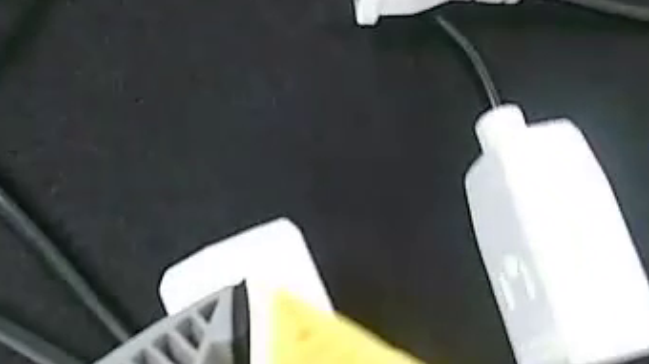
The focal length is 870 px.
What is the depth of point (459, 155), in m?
0.20
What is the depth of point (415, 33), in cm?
20.2
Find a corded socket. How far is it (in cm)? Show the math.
Pixel: (567, 279)
Edge pixels: (483, 262), (622, 214)
Span in the image = √((622 − 483)² + (262 − 214)²) = 147 px
Actual span ≈ 3.0 cm
Distance from the camera = focal length × actual span ÷ span in the image = 870 × 3.0 ÷ 147 = 17.8 cm
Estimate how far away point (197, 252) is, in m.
0.18
